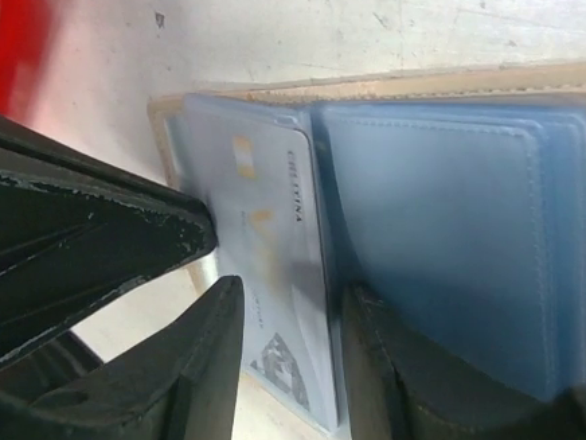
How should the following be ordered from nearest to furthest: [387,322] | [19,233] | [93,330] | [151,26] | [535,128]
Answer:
1. [535,128]
2. [387,322]
3. [19,233]
4. [151,26]
5. [93,330]

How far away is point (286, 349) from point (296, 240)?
0.136 ft

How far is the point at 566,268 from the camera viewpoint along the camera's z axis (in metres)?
0.095

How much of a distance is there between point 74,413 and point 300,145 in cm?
8.4

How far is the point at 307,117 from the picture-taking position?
13.4 centimetres

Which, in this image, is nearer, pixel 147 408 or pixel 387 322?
pixel 147 408

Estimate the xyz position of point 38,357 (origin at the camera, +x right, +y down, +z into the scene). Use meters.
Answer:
(-0.203, 0.109, 0.466)

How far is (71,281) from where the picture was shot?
0.169 meters

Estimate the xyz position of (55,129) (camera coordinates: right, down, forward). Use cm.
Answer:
(-11.4, -4.3, 28.2)

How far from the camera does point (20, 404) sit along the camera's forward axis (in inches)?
1.47

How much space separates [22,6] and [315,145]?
0.573 ft

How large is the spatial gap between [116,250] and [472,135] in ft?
0.364

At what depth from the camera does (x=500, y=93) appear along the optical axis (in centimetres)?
10.4

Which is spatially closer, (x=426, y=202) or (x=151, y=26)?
(x=426, y=202)

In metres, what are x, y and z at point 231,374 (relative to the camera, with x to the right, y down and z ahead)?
(-0.012, 0.031, 0.119)

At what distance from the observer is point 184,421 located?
70 millimetres

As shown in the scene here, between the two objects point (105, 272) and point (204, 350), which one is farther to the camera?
point (105, 272)

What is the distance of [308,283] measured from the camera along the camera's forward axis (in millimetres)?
153

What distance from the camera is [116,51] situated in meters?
0.205

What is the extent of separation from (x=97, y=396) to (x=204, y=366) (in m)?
0.019

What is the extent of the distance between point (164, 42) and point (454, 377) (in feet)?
0.453

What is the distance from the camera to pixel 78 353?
17.19 inches

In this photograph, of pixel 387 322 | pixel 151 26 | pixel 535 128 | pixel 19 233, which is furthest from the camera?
pixel 151 26
